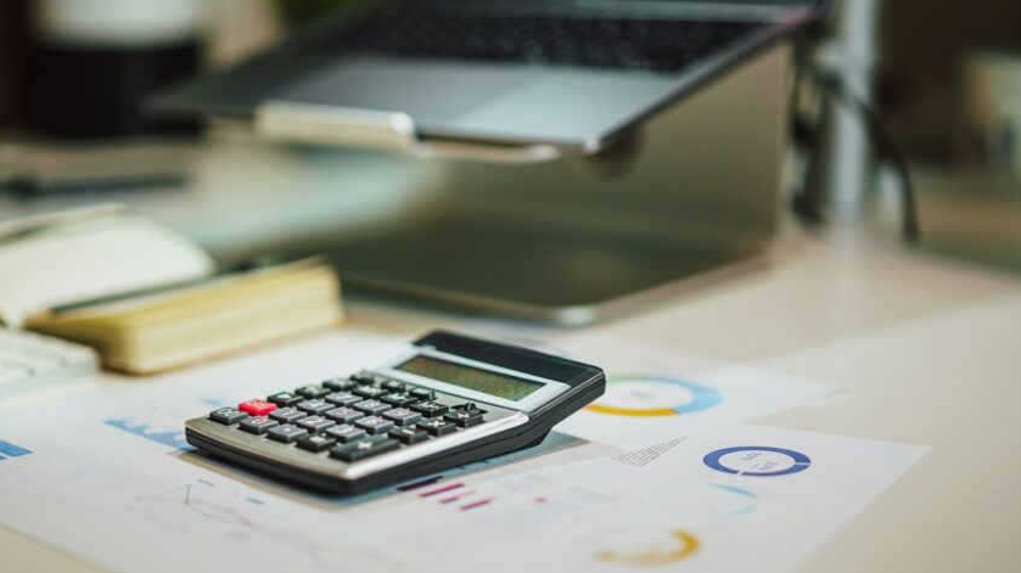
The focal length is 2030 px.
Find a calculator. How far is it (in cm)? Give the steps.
Pixel: (403, 415)
Opposite edges: (191, 444), (604, 377)
Size in pixels = √((604 − 191)² + (444 − 377)²) = 418 px
Real size ≈ 14.9 cm
Depth = focal length × real size ÷ size in pixels = 2030 × 14.9 ÷ 418 = 72.4 cm
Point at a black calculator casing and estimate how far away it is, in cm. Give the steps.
Pixel: (420, 465)
Opposite edges: (191, 444), (604, 382)
Size in pixels = √((604 − 191)² + (444 − 382)²) = 418 px
Real size ≈ 14.7 cm
Depth = focal length × real size ÷ size in pixels = 2030 × 14.7 ÷ 418 = 71.4 cm
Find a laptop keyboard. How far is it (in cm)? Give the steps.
Pixel: (544, 37)
Opposite edges: (340, 37), (764, 24)
Size in pixels = √((764 − 340)² + (37 − 24)²) = 424 px
Real size ≈ 21.4 cm
Depth = focal length × real size ÷ size in pixels = 2030 × 21.4 ÷ 424 = 102.5 cm
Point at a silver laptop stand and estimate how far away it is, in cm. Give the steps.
Pixel: (572, 207)
Opposite edges: (319, 245), (780, 178)
Size in pixels = √((780 − 319)² + (245 − 178)²) = 466 px
Real size ≈ 23.3 cm
Depth = focal length × real size ÷ size in pixels = 2030 × 23.3 ÷ 466 = 101.5 cm
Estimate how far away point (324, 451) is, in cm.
70.0
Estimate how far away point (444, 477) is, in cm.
70.6
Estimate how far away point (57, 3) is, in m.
1.339
